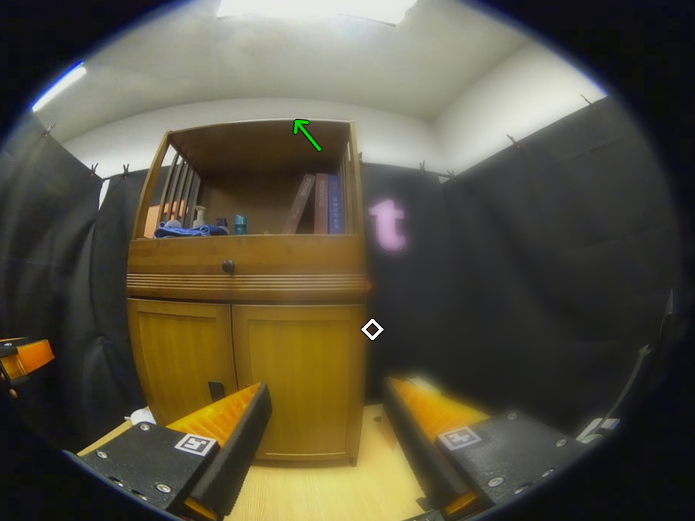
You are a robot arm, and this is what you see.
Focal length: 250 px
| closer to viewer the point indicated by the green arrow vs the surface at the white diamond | the point indicated by the green arrow |
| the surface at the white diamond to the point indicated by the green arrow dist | 1005 mm |
